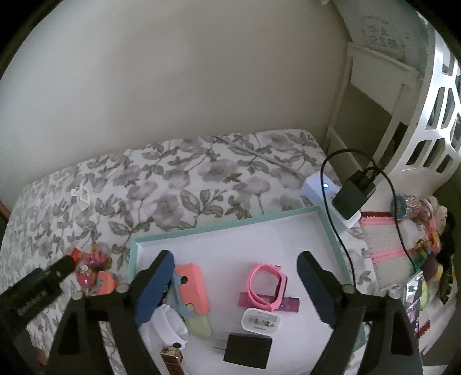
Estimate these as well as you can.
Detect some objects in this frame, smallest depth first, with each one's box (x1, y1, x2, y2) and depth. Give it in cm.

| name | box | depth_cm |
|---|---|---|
| black power adapter | [223, 333, 272, 369] | 14.7 |
| white smartwatch | [151, 304, 188, 349] | 15.1 |
| white plastic clip | [241, 308, 281, 335] | 15.9 |
| green plastic piece | [185, 314, 212, 340] | 17.8 |
| pink wristband | [247, 263, 287, 312] | 18.6 |
| purple rectangular block | [238, 292, 300, 312] | 19.4 |
| coral plastic object | [174, 263, 209, 315] | 19.8 |
| coral plastic object | [97, 271, 119, 295] | 19.9 |
| black power adapter | [332, 171, 376, 220] | 20.0 |
| red toy figure | [70, 243, 112, 271] | 21.9 |
| white tray | [129, 207, 351, 375] | 24.6 |
| white power strip | [301, 172, 361, 234] | 28.3 |

